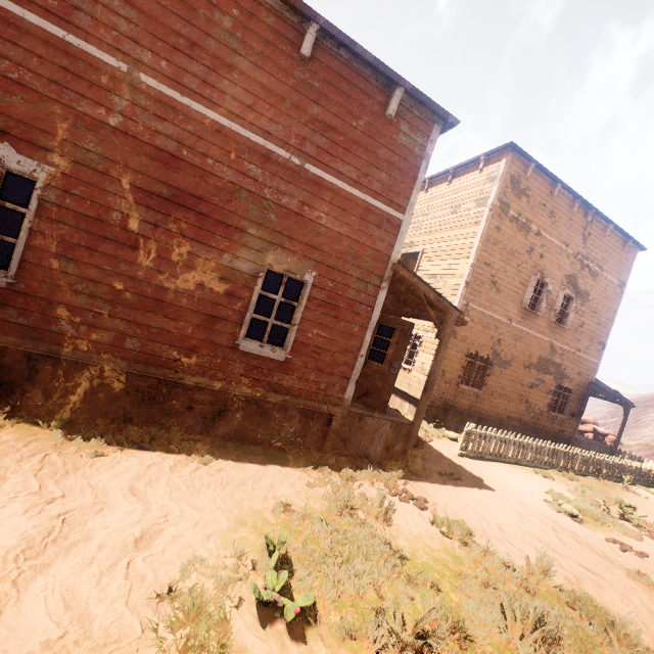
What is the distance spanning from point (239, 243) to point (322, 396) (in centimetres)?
322

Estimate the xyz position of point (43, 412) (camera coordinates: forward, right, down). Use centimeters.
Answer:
(459, -398, 120)

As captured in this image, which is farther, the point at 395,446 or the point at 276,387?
the point at 395,446

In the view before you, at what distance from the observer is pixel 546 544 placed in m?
5.81

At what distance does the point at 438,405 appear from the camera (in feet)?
41.7

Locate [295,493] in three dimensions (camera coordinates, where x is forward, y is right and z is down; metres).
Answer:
(4.79, -0.46, 2.43)

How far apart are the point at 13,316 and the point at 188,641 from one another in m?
4.59

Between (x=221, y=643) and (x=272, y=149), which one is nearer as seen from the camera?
(x=221, y=643)

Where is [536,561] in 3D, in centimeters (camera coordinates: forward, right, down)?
(465, 299, 333)

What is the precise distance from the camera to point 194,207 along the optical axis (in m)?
5.10

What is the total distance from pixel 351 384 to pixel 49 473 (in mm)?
4644

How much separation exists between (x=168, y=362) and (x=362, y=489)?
3.85m

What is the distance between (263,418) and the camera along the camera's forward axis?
611cm

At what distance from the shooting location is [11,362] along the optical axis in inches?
181

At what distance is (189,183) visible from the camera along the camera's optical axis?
16.5ft

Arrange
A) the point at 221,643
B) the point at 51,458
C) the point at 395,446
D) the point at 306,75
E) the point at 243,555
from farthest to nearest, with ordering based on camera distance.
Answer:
1. the point at 395,446
2. the point at 306,75
3. the point at 51,458
4. the point at 243,555
5. the point at 221,643

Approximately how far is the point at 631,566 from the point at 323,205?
342 inches

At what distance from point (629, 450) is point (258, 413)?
3320 centimetres

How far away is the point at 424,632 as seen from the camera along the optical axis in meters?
3.09

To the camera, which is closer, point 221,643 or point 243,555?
point 221,643

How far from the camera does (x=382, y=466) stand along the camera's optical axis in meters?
6.92

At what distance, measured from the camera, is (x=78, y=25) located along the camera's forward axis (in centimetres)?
429

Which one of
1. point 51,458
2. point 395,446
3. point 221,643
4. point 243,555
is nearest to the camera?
point 221,643
